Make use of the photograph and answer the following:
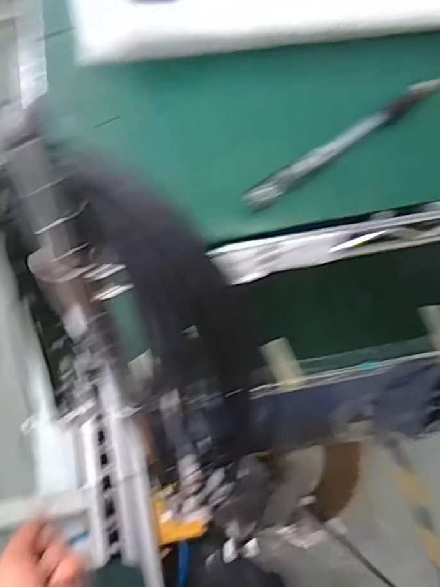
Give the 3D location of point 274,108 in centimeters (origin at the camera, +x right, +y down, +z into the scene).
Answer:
(4.0, -14.4, 41.0)

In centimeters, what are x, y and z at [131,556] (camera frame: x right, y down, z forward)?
(-12.9, 37.6, 70.8)

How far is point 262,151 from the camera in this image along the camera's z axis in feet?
1.392

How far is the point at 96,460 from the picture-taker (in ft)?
2.497

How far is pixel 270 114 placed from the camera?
412 millimetres

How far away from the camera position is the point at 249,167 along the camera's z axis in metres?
0.428

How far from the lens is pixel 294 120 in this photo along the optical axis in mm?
415

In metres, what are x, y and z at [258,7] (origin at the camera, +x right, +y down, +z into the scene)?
(0.025, -0.198, 0.366)

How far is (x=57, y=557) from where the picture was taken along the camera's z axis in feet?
1.454

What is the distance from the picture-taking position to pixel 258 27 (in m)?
0.367

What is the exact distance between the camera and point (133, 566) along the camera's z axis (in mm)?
684

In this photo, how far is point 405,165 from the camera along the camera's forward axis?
1.369 ft
